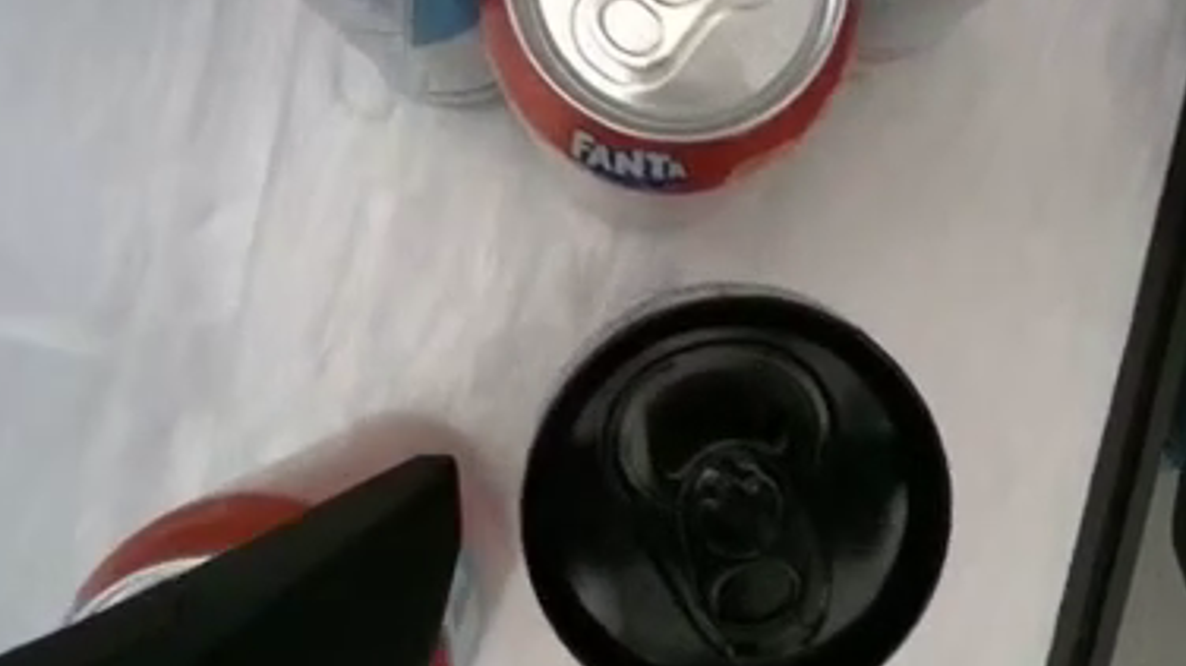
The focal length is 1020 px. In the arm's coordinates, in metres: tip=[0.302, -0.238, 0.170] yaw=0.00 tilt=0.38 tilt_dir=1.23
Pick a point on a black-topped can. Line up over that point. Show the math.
Black-topped can: pixel (739, 493)
Spot straight below the gripper: (786, 480)
Gap right in the image ≈ -0.006 m
Gap up in the image ≈ -0.001 m
Image right, in the arm's axes = (cos(yaw), sin(yaw)) = (cos(0.00), sin(0.00)) = (1.000, 0.000)
Image up, in the arm's axes = (-sin(yaw), cos(yaw)) = (0.000, 1.000)
Move = gap right * image right + gap up * image up = -0.006 * (1.000, 0.000) + (-0.001) * (0.000, 1.000) = (-0.006, -0.001) m
Target = tip + move = (0.302, -0.238) + (-0.006, -0.001) = (0.296, -0.239) m
Distance to move = sqrt((-0.006)^2 + (-0.001)^2) = 0.006 m
Lined up before the move (within 0.02 m)? 0.006 < 0.02, so yes
